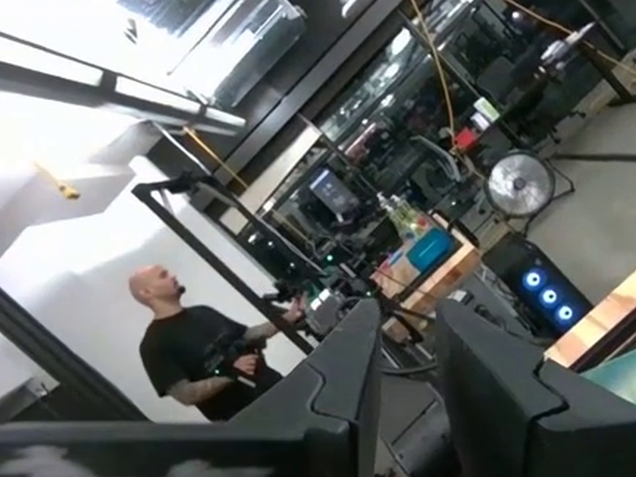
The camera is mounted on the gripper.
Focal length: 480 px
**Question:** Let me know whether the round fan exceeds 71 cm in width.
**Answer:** no

